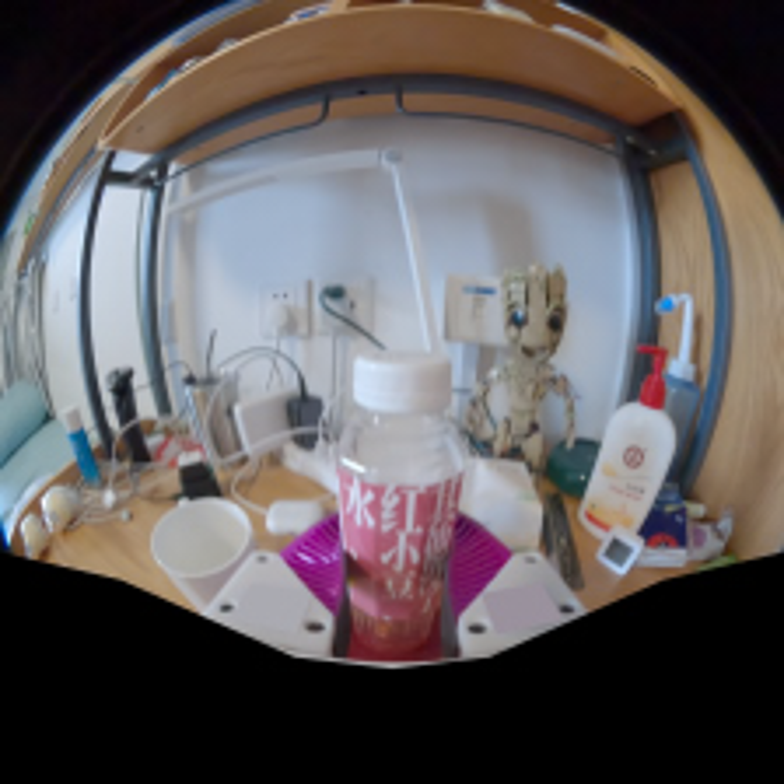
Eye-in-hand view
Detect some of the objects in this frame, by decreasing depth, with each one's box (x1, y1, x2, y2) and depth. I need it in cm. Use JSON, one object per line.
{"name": "white power adapter", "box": [266, 301, 294, 336], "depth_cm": 40.9}
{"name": "Groot figurine", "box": [466, 266, 574, 472], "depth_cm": 36.0}
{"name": "black power adapter", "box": [287, 392, 322, 452], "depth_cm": 35.0}
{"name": "white power adapter", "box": [266, 500, 326, 536], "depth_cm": 26.7}
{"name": "white cup", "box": [150, 497, 256, 612], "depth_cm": 17.1}

